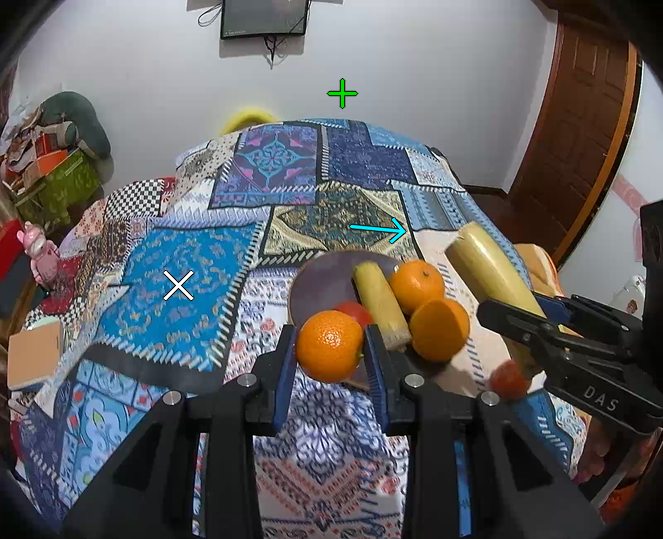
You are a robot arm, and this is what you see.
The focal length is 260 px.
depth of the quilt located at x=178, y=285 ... 0.283 m
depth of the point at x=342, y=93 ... 1.144 m
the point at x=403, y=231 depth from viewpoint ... 0.410 m
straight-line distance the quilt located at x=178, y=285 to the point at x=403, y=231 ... 0.349 m
